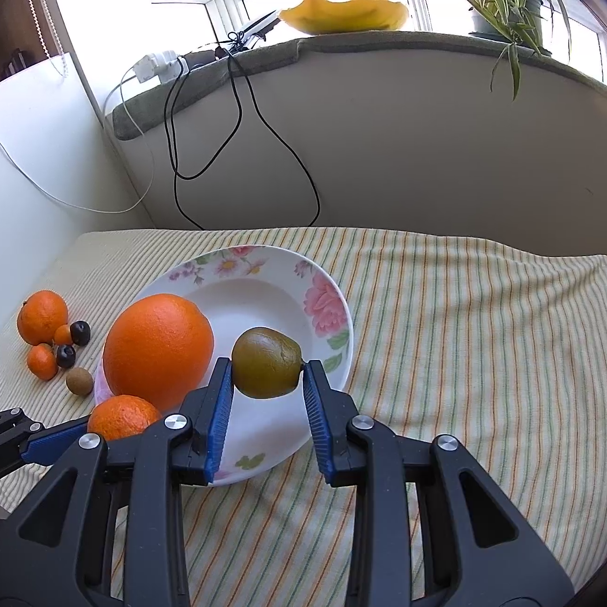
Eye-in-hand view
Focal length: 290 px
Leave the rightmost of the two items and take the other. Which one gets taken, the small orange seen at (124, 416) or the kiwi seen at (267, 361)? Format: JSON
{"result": "the small orange"}

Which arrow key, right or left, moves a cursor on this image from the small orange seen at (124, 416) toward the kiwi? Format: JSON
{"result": "right"}

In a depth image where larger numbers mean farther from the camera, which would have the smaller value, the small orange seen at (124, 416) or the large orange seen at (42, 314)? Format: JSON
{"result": "the small orange"}

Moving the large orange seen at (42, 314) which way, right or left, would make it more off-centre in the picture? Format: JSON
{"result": "left"}

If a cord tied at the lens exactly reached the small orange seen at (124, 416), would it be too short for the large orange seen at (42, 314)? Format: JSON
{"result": "yes"}

